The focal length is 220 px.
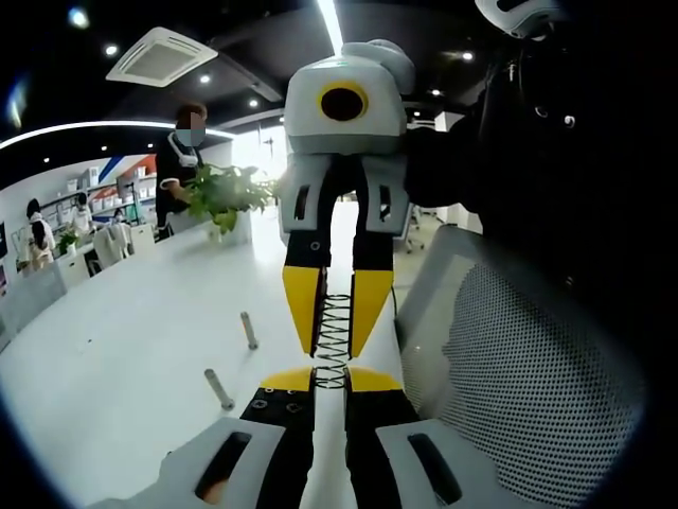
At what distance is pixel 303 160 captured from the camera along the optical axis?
5.70 inches

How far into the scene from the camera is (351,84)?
0.300 ft

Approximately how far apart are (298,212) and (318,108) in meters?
0.07

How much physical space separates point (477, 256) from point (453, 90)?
477.2cm

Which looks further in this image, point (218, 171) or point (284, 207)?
point (218, 171)

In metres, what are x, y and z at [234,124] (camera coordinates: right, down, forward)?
(-2.432, -3.310, 4.255)

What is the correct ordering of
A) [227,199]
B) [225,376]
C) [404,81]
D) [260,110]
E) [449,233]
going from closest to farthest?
[404,81] < [225,376] < [449,233] < [227,199] < [260,110]

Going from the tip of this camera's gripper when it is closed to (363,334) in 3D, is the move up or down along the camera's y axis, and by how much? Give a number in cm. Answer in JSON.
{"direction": "up", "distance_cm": 2.1}

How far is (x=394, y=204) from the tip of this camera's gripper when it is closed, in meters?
0.10

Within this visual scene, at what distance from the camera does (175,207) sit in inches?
45.98

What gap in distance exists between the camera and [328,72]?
0.09 metres

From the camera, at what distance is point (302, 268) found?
0.12 meters

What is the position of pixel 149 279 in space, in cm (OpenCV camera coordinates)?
(-58.4, 5.4, 52.5)

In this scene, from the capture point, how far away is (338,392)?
220 mm

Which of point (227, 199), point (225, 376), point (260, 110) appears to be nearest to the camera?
point (225, 376)

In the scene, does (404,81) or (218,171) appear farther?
(218,171)

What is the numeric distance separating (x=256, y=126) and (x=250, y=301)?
18.253ft

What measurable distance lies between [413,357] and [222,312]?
1.100 feet

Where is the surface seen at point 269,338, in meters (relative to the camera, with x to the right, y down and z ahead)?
(-0.098, 0.114, 0.310)

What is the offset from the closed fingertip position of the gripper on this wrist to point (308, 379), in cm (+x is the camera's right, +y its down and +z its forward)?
(-1.6, -0.5, -2.3)

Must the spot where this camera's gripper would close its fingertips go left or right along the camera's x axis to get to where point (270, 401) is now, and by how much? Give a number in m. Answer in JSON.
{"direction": "left", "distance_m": 0.028}

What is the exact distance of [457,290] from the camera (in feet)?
0.76

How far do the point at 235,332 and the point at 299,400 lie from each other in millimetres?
293

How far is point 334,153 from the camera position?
0.472 ft

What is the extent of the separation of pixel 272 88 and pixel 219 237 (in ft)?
13.64

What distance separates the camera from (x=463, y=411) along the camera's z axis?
0.473 ft

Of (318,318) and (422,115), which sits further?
(422,115)
